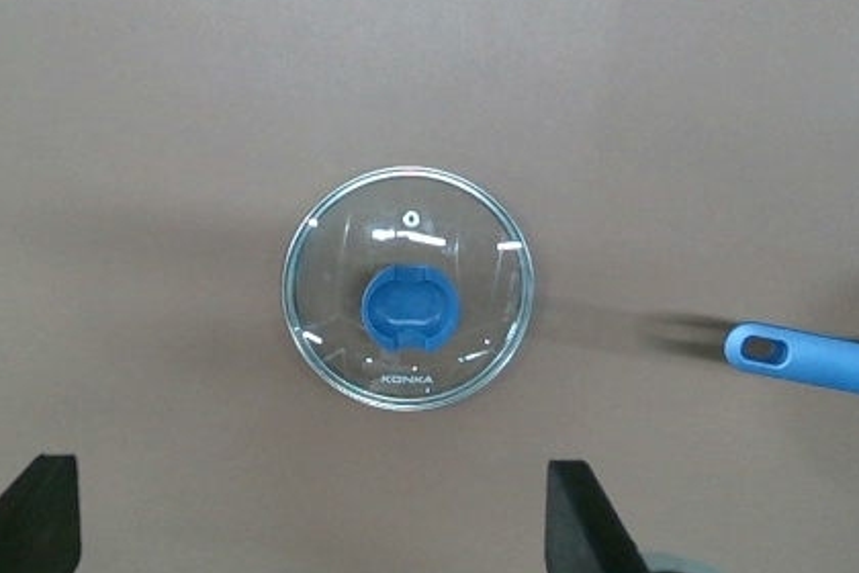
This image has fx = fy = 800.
**Question:** From the camera's view, which side of the blue knob should I push, right or left, to slide it away from the handle?
**Answer:** Right

**Question:** If someone behind the camera can't find the blue knob, should I say check to the left or right of the handle?
**Answer:** Left

